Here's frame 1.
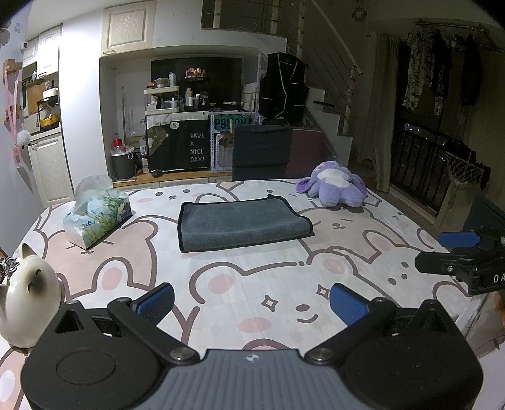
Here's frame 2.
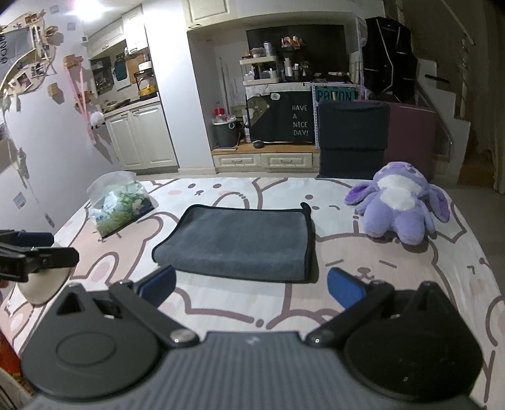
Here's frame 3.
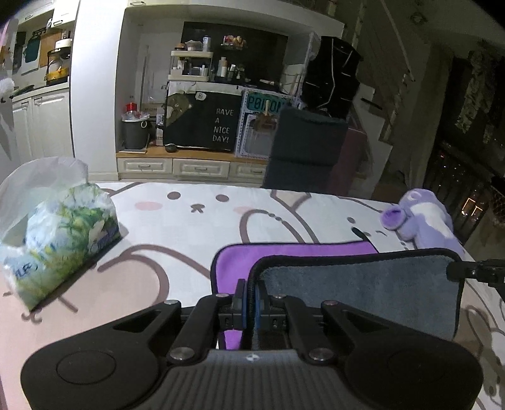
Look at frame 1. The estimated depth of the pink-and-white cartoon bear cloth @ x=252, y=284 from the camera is 40.9 centimetres.
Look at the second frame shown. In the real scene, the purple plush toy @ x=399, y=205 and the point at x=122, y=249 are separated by 60.9 centimetres, point to point.
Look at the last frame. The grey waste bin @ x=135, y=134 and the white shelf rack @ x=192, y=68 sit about 71.1 centimetres from each other.
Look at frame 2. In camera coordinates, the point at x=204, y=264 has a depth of 40.6 centimetres.
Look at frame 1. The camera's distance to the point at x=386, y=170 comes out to 272.4 centimetres.
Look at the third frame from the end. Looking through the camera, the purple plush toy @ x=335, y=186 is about 65.8 centimetres away.
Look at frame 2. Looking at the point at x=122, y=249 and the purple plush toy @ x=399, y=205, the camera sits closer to the purple plush toy @ x=399, y=205.
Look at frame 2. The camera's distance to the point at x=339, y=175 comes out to 123.4 centimetres.
